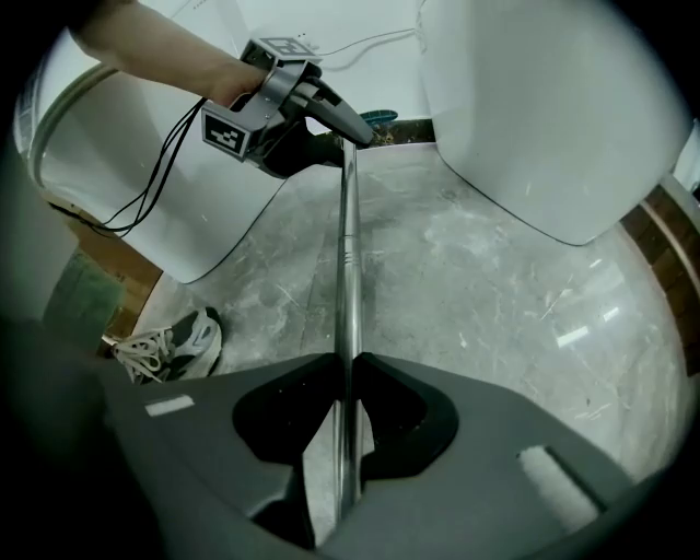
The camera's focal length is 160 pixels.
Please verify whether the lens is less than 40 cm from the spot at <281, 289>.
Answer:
yes
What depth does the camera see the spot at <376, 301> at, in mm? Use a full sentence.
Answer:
The estimated depth of the spot at <376, 301> from the camera is 187 mm.
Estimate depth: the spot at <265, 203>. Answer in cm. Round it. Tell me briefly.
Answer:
The depth of the spot at <265, 203> is 40 cm.
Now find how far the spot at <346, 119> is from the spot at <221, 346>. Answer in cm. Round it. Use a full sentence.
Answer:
In the real scene, the spot at <221, 346> and the spot at <346, 119> are separated by 33 cm, point to point.
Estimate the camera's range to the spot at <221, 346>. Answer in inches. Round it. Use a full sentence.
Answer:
The distance from the camera to the spot at <221, 346> is 7 in.
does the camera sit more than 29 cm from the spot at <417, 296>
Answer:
no
